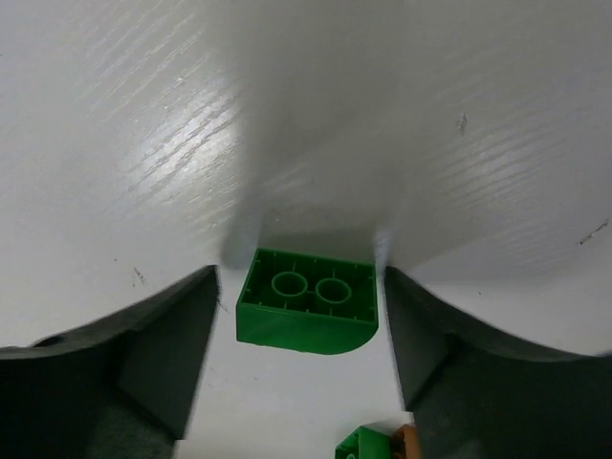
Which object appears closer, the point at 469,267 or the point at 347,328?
the point at 347,328

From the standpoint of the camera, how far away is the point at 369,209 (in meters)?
0.133

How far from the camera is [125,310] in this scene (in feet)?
0.320

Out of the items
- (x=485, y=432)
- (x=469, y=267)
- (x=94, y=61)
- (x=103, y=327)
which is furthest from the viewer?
(x=469, y=267)

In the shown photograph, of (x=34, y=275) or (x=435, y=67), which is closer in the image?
(x=435, y=67)

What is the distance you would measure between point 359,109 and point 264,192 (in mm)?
44

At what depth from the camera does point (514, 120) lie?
0.364ft

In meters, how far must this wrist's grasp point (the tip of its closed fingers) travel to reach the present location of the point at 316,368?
0.063

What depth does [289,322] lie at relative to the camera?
0.124 m

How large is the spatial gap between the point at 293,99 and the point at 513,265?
0.100m

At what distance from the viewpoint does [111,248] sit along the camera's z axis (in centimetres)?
15.4

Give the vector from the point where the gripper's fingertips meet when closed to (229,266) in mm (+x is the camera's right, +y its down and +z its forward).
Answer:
(-29, -3, 4)

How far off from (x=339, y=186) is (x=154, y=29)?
7.3 centimetres

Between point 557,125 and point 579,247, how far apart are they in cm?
4.9

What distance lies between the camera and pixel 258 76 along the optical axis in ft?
0.365

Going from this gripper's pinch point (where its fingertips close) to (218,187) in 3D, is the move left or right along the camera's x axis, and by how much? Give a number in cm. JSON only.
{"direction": "left", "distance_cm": 2.8}

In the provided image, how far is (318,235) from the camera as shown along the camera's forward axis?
0.461 ft

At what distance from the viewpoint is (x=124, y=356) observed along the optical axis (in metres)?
0.077

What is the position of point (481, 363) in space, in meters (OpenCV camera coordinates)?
(0.028, 0.023, 0.062)

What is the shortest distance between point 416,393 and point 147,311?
0.072 m

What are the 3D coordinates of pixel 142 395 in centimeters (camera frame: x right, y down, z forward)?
(-3.9, 3.8, 8.4)

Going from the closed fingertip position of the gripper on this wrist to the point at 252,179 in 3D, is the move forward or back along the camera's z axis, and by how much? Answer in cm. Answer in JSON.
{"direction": "back", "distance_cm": 1.9}

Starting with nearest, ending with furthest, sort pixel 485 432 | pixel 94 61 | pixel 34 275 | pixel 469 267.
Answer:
pixel 485 432 < pixel 94 61 < pixel 469 267 < pixel 34 275

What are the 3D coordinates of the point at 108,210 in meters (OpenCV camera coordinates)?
(-0.080, -0.006, 0.144)

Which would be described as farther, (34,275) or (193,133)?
(34,275)

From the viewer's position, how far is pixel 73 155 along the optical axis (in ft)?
0.433

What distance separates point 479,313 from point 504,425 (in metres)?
0.106
